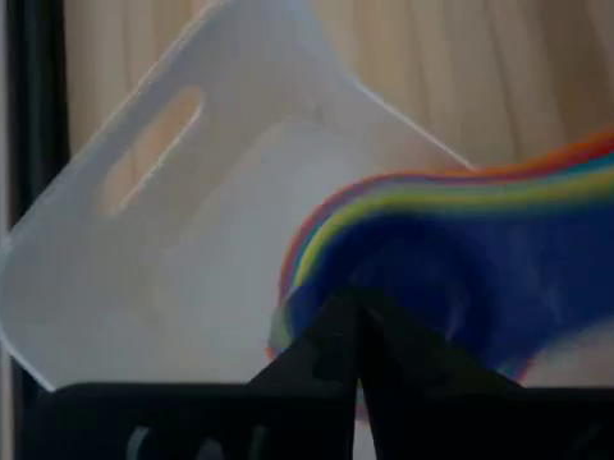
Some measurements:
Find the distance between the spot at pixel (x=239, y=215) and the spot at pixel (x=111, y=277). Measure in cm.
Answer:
6.9 cm.
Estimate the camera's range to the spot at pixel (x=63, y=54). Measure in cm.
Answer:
22.3 cm.
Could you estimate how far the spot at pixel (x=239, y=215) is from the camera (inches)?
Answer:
7.8 in.
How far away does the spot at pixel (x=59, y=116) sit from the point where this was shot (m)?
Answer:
0.217 m.
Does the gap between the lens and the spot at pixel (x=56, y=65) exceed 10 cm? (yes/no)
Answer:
Yes.
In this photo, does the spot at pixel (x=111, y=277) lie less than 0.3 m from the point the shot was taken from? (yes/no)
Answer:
Yes.
